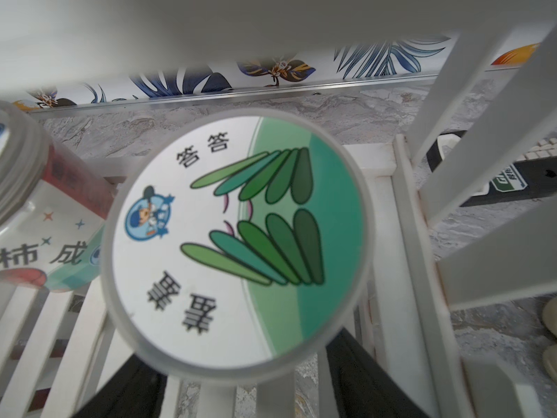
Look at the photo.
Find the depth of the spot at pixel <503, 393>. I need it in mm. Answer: 93 mm
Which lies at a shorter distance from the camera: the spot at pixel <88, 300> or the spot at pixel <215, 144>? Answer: The spot at pixel <215, 144>
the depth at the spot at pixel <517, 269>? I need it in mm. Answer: 89 mm
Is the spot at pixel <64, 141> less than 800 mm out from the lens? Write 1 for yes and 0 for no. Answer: 1
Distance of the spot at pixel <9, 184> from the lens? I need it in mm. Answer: 92 mm
